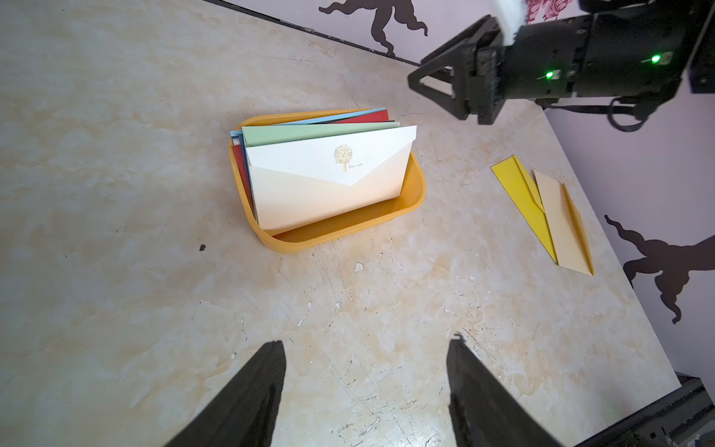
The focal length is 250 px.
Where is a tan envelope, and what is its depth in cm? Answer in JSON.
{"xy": [565, 228], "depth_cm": 55.8}
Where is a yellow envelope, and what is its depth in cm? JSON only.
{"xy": [518, 193], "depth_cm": 54.7}
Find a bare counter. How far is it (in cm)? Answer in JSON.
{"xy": [116, 193], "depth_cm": 27.3}
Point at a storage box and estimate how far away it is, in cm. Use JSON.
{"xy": [348, 232], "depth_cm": 29.3}
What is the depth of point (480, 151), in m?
0.557
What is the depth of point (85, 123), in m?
0.288
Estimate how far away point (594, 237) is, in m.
0.589
